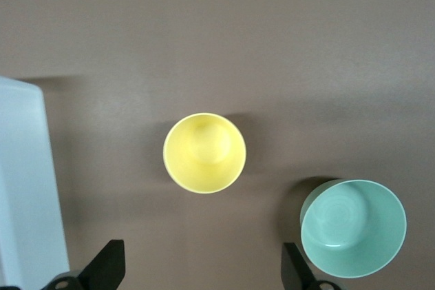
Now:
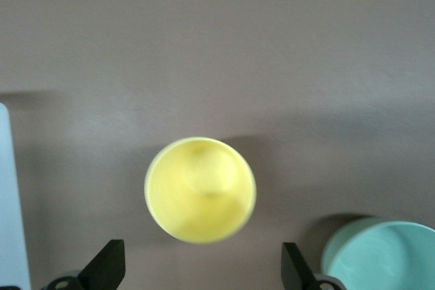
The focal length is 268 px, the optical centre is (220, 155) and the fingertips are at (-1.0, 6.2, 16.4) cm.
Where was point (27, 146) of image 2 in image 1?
[58, 123]
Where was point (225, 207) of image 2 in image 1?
[221, 172]
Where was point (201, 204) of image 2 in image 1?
[202, 169]
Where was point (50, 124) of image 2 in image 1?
[77, 104]
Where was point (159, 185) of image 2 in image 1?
[172, 151]
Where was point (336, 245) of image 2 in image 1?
[310, 200]
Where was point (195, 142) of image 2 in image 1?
[200, 117]
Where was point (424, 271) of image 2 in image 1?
[378, 220]
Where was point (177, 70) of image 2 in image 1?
[183, 59]
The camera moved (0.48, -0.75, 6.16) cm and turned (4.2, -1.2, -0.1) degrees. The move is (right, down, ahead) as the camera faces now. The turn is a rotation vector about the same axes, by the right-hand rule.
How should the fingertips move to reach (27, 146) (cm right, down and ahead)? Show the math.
Match in image 1: (58, 123)
Lens distortion: small
With the camera's turn undone = (58, 123) rotated by (-4.2, 1.2, 0.1) degrees = (67, 143)
Disparity in x = 67 - 27 = 40 px
Pixels from centre = 67 - 220 = -153 px
Depth = (focal length * move right - pixels from centre * move ahead) / disparity = (268 * 0.48 - (-153) * 6.16) / 40 = (128.64 - (-942.48)) / 40 = 1071.12 / 40 = 26.8 cm
Right of the camera ~ -19.6 cm
Down from the camera ~ -1.0 cm
From the fingertips = (right, down, depth) - fingertips = (-19.6, -1.0, 26.8) - (-1.0, 6.2, 16.4) = (-18.6, -7.2, 10.4) cm
Between the fingers? no
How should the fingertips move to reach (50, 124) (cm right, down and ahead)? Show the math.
Match in image 1: (77, 104)
Lens distortion: small
With the camera's turn undone = (77, 104) rotated by (-4.2, 1.2, 0.1) degrees = (86, 124)
Disparity in x = 86 - 50 = 36 px
Pixels from centre = 86 - 220 = -134 px
Depth = (focal length * move right - pixels from centre * move ahead) / disparity = (268 * 0.48 - (-134) * 6.16) / 36 = (128.64 - (-825.44)) / 36 = 954.08 / 36 = 26.5 cm
Right of the camera ~ -17.0 cm
Down from the camera ~ -3.2 cm
From the fingertips = (right, down, depth) - fingertips = (-17.0, -3.2, 26.5) - (-1.0, 6.2, 16.4) = (-16.0, -9.4, 10.1) cm
Between the fingers? no
